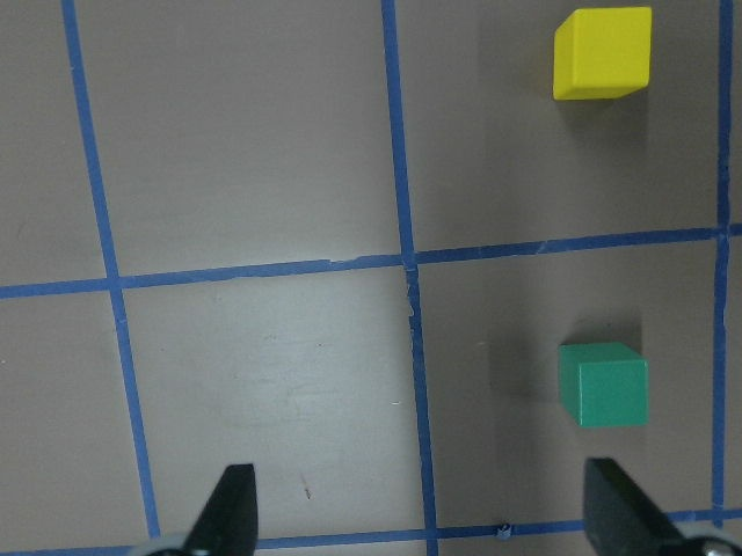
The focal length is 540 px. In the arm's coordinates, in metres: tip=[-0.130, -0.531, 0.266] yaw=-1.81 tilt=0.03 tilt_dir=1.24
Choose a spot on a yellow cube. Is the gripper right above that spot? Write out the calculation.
Yellow cube: pixel (601, 43)
Where the gripper would land: (401, 314)
Offset right in the picture ≈ 0.132 m
Offset up in the picture ≈ 0.186 m
Picture right, in the arm's axes = (cos(yaw), sin(yaw)) = (cos(-1.81), sin(-1.81)) = (-0.237, -0.972)
Picture up, in the arm's axes = (-sin(yaw), cos(yaw)) = (0.972, -0.237)
Move = offset right × picture right + offset up × picture up = 0.132 × (-0.237, -0.972) + 0.186 × (0.972, -0.237) = (0.150, -0.172) m
New position = tip + move = (-0.130, -0.531) + (0.150, -0.172) = (0.020, -0.703) m
Length of the move = √(0.150² + (-0.172)²) = 0.228 m
Lined up (within 0.02 m)? 0.228 ≥ 0.02, so no
